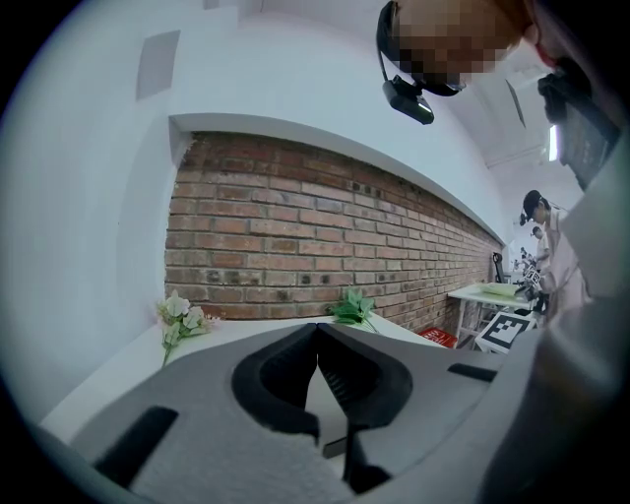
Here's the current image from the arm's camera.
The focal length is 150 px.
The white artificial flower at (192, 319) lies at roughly 31cm from the camera.
